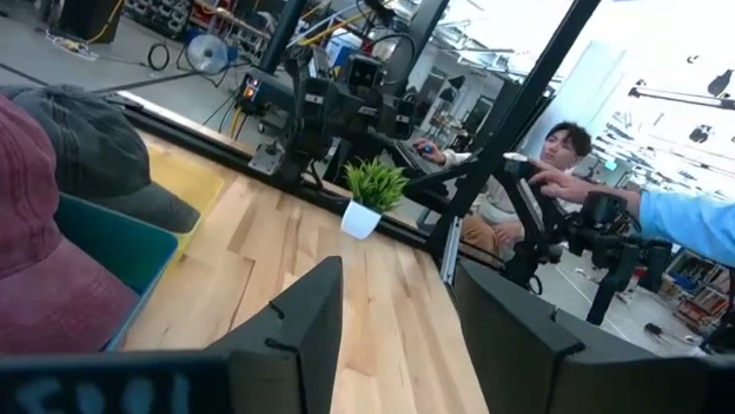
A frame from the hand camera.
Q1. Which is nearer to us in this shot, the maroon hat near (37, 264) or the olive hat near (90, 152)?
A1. maroon hat

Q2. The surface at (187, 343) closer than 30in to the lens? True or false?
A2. true

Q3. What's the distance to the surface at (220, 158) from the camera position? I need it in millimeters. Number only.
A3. 679

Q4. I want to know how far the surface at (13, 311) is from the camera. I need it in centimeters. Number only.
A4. 24.8

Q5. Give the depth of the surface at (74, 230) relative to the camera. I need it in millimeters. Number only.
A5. 349

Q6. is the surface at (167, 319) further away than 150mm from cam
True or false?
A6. true

